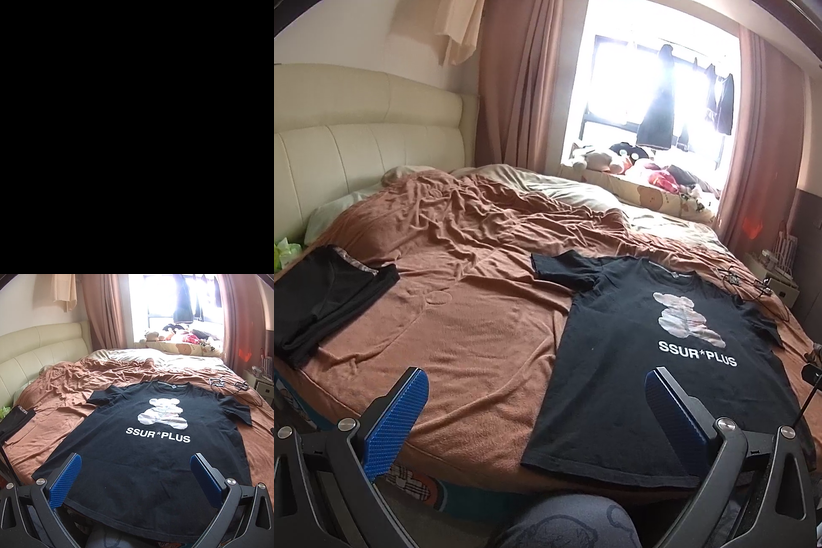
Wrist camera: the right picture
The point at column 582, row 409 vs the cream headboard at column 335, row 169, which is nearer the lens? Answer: The point at column 582, row 409.
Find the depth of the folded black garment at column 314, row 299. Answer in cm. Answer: 31.0cm.
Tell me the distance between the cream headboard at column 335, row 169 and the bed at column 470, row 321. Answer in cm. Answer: 74.6cm.
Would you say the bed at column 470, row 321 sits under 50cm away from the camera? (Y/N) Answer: Y.
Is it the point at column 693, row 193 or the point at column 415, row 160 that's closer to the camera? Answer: The point at column 415, row 160.
